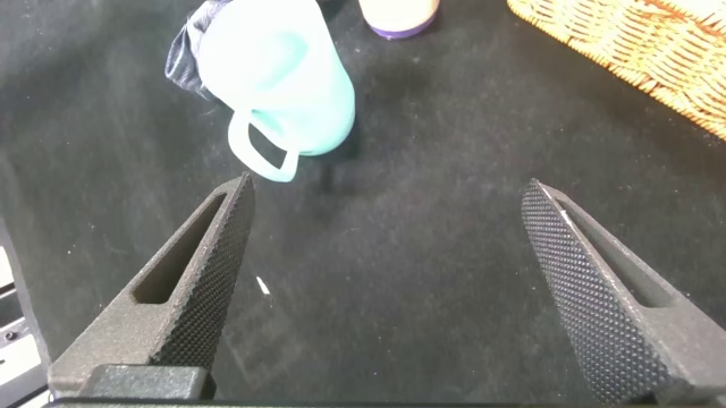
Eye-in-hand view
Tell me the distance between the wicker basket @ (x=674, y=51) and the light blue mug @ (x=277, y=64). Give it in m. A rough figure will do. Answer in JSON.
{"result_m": 0.22}
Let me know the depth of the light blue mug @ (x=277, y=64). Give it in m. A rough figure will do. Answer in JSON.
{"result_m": 0.22}
